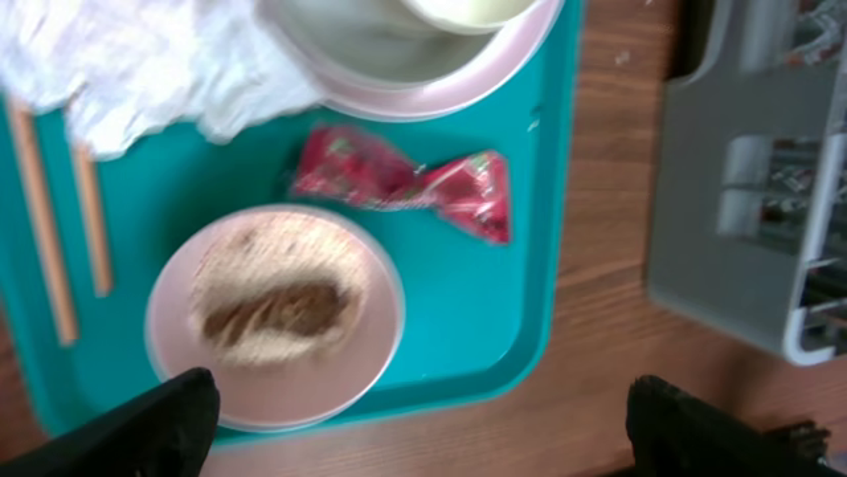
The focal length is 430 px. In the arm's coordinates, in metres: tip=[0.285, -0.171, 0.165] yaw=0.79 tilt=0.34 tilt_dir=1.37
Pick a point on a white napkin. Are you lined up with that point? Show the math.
White napkin: at (151, 61)
Where the gripper would land: (343, 227)
Offset right in the image: about -0.078 m
Offset up in the image: about 0.082 m
Image right, in the arm's axes = (cos(yaw), sin(yaw)) = (cos(0.79), sin(0.79)) = (0.704, 0.710)
Image up, in the arm's axes = (-sin(yaw), cos(yaw)) = (-0.710, 0.704)
Move = offset right * image right + offset up * image up = -0.078 * (0.704, 0.710) + 0.082 * (-0.710, 0.704) = (-0.113, 0.002) m
Goal = tip + move = (0.285, -0.171) + (-0.113, 0.002) = (0.172, -0.169) m
Distance to move = sqrt((-0.113)^2 + 0.002^2) = 0.113 m
Lined up (within 0.02 m)? 0.113 >= 0.02, so no
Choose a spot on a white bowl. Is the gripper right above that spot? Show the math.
White bowl: at (459, 20)
Where the gripper would land: (343, 227)
Offset right in the image: about 0.038 m
Offset up in the image: about 0.094 m
Image right, in the arm's axes = (cos(yaw), sin(yaw)) = (cos(0.79), sin(0.79)) = (0.704, 0.710)
Image up, in the arm's axes = (-sin(yaw), cos(yaw)) = (-0.710, 0.704)
Move = offset right * image right + offset up * image up = 0.038 * (0.704, 0.710) + 0.094 * (-0.710, 0.704) = (-0.040, 0.093) m
Goal = tip + move = (0.285, -0.171) + (-0.040, 0.093) = (0.245, -0.078) m
Distance to move = sqrt((-0.040)^2 + 0.093^2) = 0.101 m
Lined up (within 0.02 m)? 0.101 >= 0.02, so no
